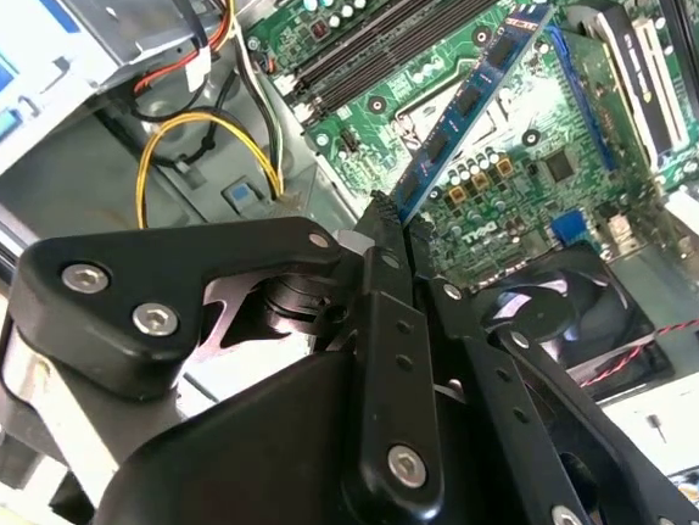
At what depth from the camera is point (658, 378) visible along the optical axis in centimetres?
23.0

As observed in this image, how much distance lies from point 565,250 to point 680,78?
125 millimetres

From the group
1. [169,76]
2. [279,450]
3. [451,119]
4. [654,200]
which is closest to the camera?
[279,450]

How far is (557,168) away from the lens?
33.1 centimetres

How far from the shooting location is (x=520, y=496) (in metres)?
0.066

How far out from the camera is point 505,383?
3.55 inches

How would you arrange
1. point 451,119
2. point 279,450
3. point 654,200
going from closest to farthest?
point 279,450
point 451,119
point 654,200

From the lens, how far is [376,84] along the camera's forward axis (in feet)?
0.998

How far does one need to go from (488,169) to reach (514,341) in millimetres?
241

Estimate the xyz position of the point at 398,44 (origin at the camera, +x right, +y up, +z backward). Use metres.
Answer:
(0.030, 0.131, -0.289)

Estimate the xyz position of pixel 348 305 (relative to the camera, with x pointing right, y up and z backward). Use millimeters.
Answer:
(0, -10, -114)

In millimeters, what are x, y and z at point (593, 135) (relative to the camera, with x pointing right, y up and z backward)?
(160, 83, -313)

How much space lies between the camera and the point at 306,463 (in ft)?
0.212

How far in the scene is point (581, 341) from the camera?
10.11 inches

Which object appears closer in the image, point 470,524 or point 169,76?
point 470,524

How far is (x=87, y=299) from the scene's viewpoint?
70 millimetres

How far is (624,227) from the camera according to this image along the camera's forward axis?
327mm

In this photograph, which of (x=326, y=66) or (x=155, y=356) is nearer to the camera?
(x=155, y=356)

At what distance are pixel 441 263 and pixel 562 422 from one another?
27.9 cm

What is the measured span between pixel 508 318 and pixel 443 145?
0.570ft

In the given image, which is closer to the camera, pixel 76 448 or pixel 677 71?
pixel 76 448

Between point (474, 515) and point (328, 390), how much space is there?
2.8 centimetres

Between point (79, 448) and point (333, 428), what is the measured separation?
0.037 m
